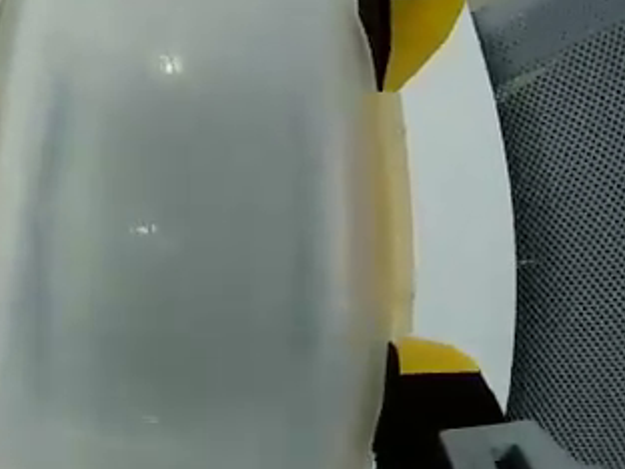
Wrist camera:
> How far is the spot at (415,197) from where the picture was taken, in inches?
7.5 in
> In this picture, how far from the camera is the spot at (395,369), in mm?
102 mm
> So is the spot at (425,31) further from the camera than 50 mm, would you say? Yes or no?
yes
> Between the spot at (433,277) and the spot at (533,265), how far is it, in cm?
10.1 cm
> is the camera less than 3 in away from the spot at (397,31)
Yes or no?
no
